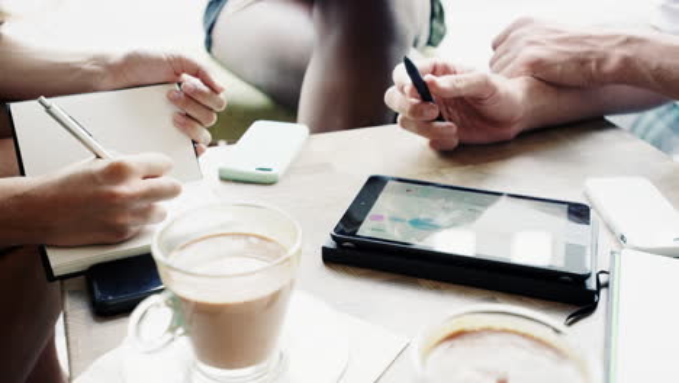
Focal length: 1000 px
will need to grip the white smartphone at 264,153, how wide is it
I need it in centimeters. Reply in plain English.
Edge to edge, the white smartphone at 264,153 spans 5.9 cm.
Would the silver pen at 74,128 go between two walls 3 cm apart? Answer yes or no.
yes
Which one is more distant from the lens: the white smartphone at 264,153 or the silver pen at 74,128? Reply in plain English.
For the white smartphone at 264,153 versus the silver pen at 74,128, the deeper object is the white smartphone.
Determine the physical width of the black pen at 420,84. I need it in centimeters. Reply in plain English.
The estimated width of the black pen at 420,84 is 1.1 cm.
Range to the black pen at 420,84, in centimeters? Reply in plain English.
The black pen at 420,84 is at a depth of 101.5 cm.
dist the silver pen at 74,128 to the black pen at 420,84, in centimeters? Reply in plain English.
The direct distance between the silver pen at 74,128 and the black pen at 420,84 works out to 36.1 cm.
